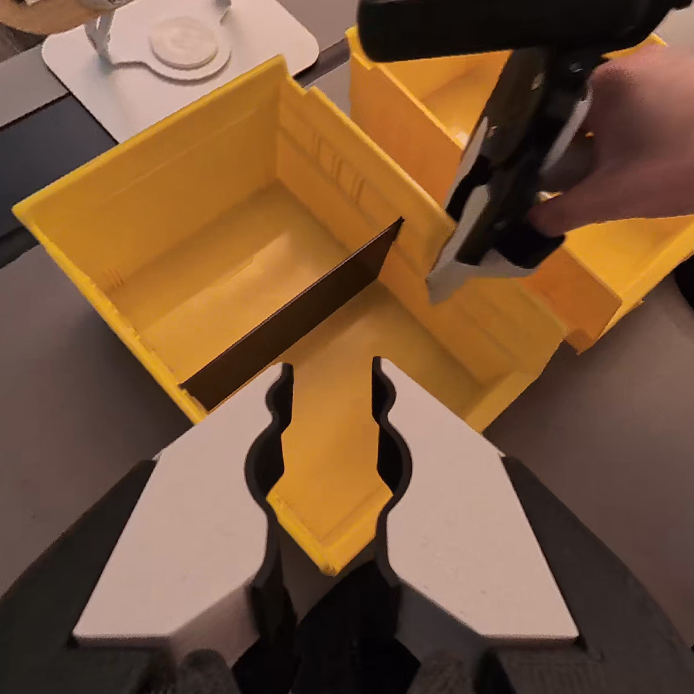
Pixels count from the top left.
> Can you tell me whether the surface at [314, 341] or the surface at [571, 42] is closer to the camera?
the surface at [571, 42]
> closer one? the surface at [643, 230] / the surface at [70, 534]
the surface at [70, 534]
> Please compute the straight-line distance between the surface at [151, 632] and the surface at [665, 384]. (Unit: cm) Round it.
approximately 47 cm
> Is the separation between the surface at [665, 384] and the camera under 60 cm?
yep
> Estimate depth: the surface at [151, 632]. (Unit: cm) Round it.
approximately 6 cm
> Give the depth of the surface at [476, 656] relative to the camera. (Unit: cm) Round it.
approximately 6 cm
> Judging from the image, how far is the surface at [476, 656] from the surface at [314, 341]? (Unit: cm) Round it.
approximately 34 cm
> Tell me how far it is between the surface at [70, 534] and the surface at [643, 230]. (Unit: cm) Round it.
approximately 54 cm
